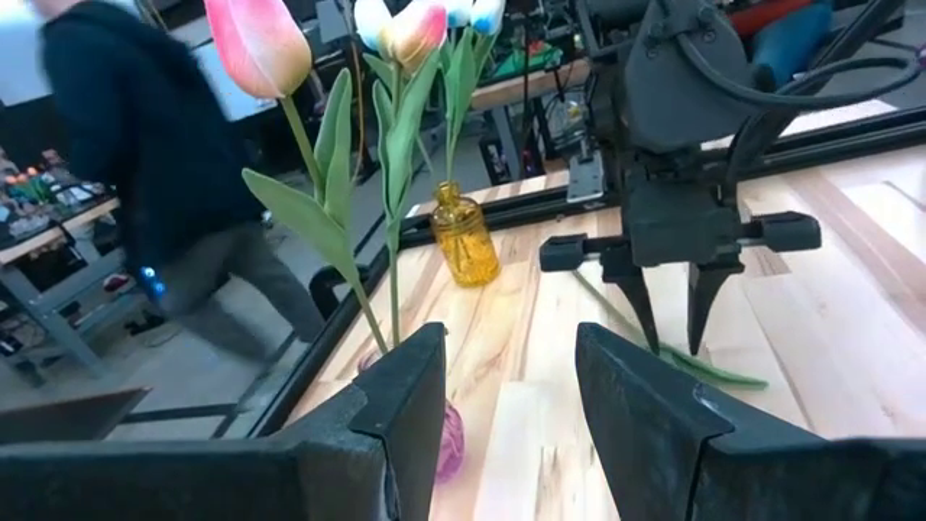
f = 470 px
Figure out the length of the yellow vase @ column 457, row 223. 0.134m
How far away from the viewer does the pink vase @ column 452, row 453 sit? 0.344m
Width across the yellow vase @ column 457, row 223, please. 0.062m
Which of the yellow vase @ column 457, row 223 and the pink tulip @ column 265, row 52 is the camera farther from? the yellow vase
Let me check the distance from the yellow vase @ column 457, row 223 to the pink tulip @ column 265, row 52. 0.392m
